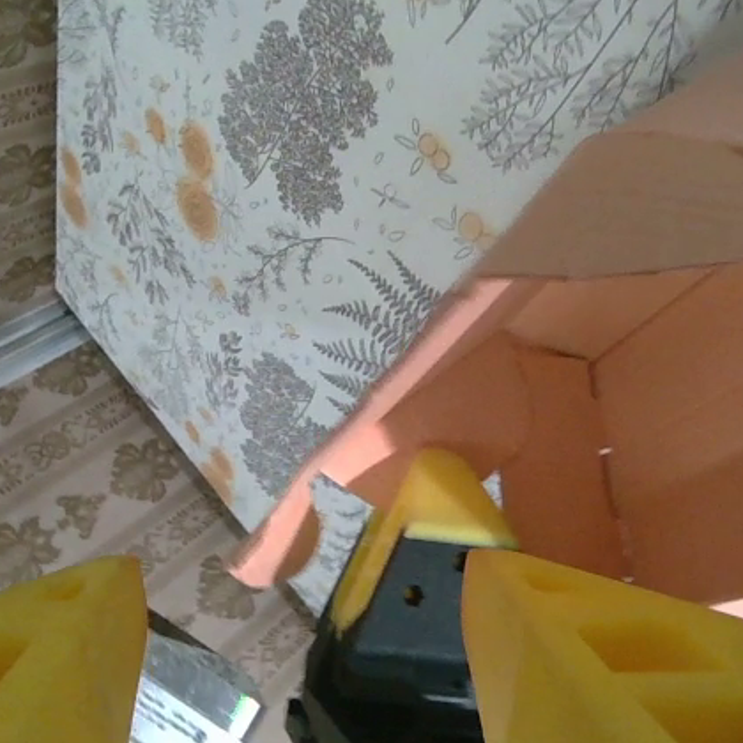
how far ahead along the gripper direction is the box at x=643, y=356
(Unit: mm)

128 mm.

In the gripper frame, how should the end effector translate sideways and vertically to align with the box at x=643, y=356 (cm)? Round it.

Right: 11 cm, down: 3 cm.

